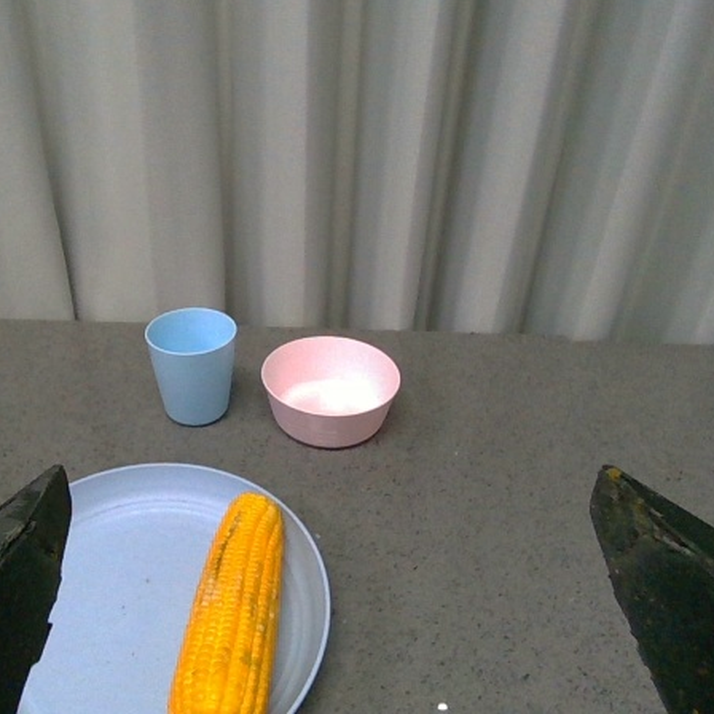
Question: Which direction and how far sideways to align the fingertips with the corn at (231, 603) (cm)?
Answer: 2.7 centimetres to the left

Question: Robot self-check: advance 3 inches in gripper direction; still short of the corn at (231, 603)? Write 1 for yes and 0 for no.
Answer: 1

